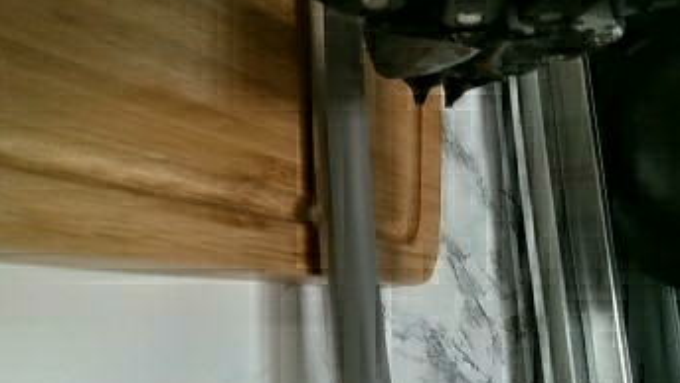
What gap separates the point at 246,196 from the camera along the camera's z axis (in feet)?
0.525

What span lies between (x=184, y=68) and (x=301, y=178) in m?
0.047

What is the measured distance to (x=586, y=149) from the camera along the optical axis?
0.321 m

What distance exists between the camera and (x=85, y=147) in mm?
127

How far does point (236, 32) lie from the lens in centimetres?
16.7

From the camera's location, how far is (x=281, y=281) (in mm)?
188

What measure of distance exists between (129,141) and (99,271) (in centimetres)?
3.3

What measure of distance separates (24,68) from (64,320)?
0.056 meters

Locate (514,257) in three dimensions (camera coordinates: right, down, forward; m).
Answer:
(0.096, 0.036, 0.337)

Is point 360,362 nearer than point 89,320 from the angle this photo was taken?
No

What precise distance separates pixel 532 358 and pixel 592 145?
0.118 metres

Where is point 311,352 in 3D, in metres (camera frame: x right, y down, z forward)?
(-0.009, 0.052, 0.197)

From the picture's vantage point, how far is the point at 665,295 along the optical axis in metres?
0.450

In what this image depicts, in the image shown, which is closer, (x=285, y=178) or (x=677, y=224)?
(x=285, y=178)

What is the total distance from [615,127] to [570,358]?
0.126 metres

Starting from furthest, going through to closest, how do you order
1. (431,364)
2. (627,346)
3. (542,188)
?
(542,188)
(627,346)
(431,364)

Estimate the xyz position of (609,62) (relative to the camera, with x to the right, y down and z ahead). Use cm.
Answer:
(15.4, -7.4, 35.4)

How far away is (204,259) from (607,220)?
0.238 m

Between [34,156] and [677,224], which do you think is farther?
[677,224]

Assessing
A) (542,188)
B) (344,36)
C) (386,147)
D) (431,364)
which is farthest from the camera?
(542,188)

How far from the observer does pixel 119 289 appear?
0.147 m

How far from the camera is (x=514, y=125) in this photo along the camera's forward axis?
341 mm

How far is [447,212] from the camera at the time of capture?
290 millimetres
